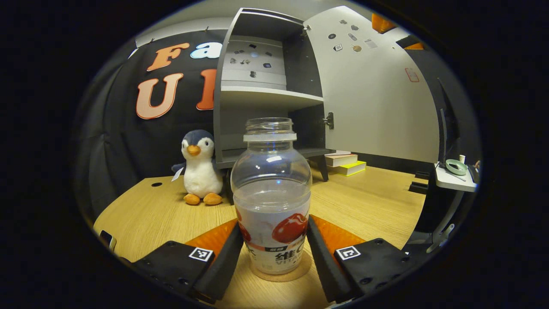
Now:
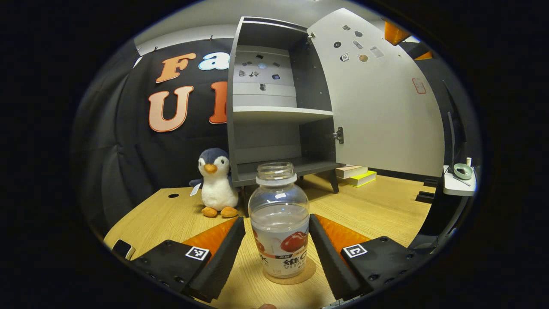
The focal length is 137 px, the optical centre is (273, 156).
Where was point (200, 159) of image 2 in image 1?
[184, 141]
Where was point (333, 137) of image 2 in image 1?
[322, 123]
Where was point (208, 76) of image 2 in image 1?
[198, 64]
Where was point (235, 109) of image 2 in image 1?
[223, 89]
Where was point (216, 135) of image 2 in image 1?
[203, 122]
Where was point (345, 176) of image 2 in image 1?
[334, 164]
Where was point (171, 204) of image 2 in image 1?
[153, 193]
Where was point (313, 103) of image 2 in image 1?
[303, 90]
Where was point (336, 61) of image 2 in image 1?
[329, 51]
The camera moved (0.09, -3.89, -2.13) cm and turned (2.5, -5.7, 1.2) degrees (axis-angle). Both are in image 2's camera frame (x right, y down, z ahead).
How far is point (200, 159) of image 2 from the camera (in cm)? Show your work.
Same point in image 1: (184, 141)
Lens distortion: too large to triangulate
Estimated depth ≈ 37.2 cm
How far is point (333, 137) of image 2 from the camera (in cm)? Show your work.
Same point in image 1: (322, 123)
Lens distortion: too large to triangulate
Estimated depth ≈ 45.3 cm
